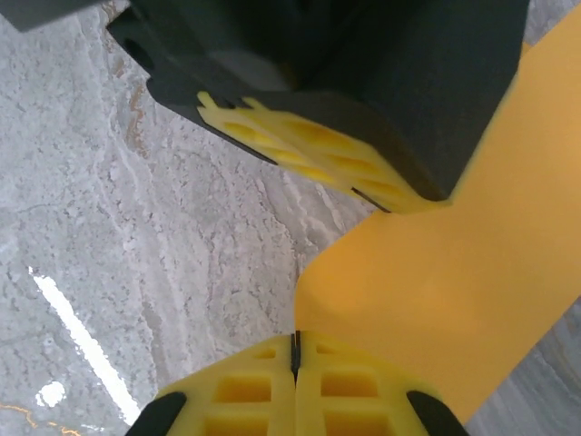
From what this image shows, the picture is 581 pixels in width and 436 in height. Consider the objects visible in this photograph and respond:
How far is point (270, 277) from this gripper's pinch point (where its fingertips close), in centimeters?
4.7

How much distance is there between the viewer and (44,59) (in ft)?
0.495

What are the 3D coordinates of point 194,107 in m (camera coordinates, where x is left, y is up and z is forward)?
(0.020, 0.022, 0.072)

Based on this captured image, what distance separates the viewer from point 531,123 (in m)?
0.153

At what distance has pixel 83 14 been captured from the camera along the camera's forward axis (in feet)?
0.514

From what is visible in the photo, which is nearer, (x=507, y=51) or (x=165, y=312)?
(x=507, y=51)

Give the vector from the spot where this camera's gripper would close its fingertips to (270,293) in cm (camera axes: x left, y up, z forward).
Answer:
(0.9, 0.6, 4.3)

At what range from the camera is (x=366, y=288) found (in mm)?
138

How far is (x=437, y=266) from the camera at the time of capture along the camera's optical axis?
0.140 m

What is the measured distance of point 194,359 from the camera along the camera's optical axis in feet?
0.426

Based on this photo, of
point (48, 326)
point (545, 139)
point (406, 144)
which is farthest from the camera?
point (545, 139)

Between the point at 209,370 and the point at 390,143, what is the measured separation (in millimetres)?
56

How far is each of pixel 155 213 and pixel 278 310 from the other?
6.1 cm

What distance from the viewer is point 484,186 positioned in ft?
0.480

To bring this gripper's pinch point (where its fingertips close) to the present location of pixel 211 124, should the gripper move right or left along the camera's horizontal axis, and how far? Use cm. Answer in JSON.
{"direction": "left", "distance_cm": 1.9}

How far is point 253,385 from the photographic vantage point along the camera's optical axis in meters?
0.071

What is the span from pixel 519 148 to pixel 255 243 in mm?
119

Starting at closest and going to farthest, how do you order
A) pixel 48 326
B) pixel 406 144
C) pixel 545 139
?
pixel 406 144 < pixel 48 326 < pixel 545 139

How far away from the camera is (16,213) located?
0.137 m

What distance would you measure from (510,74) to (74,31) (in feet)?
0.565

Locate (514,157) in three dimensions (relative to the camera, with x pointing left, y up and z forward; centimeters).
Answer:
(-9.5, 2.6, 14.9)

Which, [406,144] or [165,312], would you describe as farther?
[165,312]

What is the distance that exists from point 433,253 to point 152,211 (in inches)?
4.44

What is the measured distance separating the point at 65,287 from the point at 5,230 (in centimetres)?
3.3

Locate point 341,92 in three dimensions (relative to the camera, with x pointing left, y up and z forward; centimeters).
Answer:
(-0.5, 1.4, 3.9)

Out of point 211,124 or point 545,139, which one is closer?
point 211,124

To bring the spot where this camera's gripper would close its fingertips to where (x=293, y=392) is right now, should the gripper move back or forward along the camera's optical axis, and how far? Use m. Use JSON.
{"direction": "back", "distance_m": 0.031}
